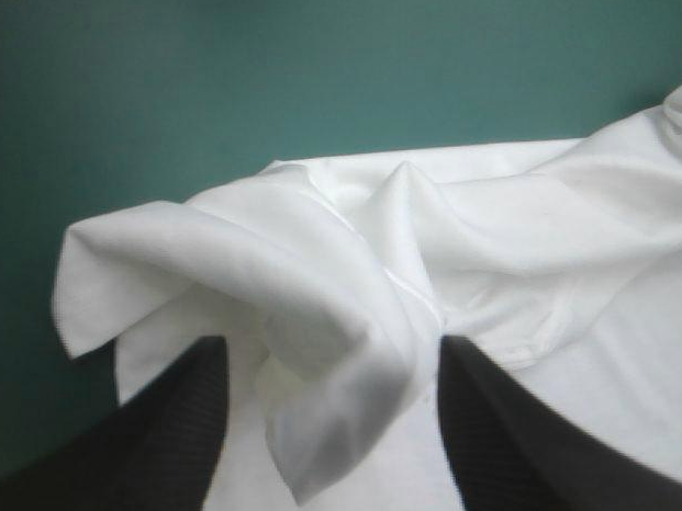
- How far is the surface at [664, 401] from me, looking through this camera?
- The surface at [664, 401] lies at roughly 28.0 cm from the camera.
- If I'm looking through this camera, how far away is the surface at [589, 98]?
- By my estimate, the surface at [589, 98] is 30.8 cm from the camera.
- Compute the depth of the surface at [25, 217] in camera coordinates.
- By my estimate, the surface at [25, 217] is 22.6 cm from the camera.
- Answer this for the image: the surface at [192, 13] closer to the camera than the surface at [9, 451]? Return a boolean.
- False
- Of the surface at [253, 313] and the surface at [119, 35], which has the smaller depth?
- Of the surface at [253, 313] and the surface at [119, 35], the lower depth value goes to the surface at [253, 313].
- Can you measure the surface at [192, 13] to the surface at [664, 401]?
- distance from the surface at [192, 13] to the surface at [664, 401] is roughly 30.3 cm
